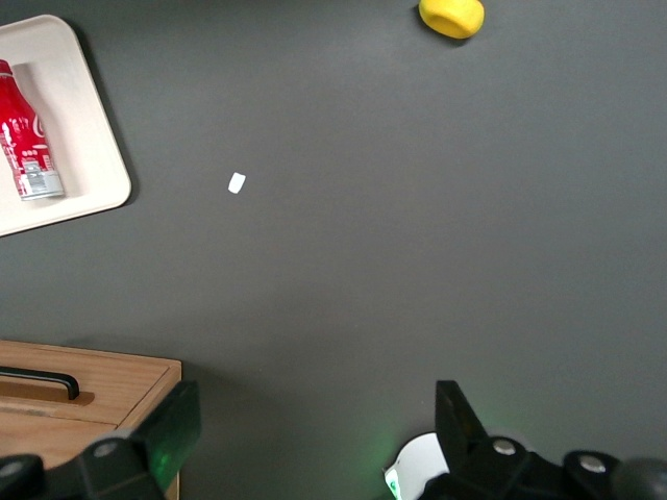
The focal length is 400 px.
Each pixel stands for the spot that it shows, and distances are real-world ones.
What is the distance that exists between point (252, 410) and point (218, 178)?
1.305ft

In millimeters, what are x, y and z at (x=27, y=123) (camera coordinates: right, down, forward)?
(-422, -173, 540)

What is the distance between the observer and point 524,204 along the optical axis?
0.614 m

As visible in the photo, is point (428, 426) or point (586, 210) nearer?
point (586, 210)

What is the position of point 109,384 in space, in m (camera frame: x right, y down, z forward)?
(-0.333, 0.196, 0.580)

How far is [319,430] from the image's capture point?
70.2cm

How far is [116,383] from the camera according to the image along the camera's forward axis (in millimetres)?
585

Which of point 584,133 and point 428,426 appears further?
point 428,426

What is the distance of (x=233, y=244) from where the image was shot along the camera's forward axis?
624 millimetres

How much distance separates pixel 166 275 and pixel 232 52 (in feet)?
1.151

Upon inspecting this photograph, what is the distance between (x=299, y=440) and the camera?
0.706m

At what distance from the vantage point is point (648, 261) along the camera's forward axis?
0.635 metres

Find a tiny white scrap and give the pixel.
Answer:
(237, 183)

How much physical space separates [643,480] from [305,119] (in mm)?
557

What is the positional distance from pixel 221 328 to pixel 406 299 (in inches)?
12.05

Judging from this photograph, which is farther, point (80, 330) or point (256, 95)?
point (80, 330)

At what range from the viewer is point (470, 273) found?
0.638 m

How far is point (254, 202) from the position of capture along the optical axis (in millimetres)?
610

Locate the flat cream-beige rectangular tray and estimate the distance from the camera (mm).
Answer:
(78, 115), 579 mm
